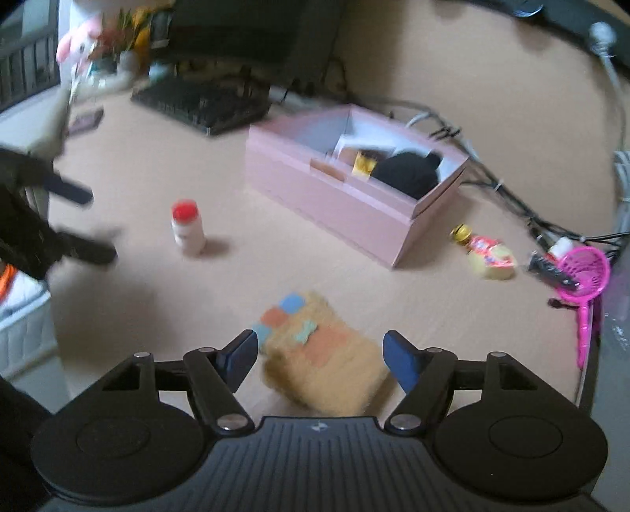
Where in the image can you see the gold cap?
(462, 234)

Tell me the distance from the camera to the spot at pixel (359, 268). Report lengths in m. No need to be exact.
0.26 m

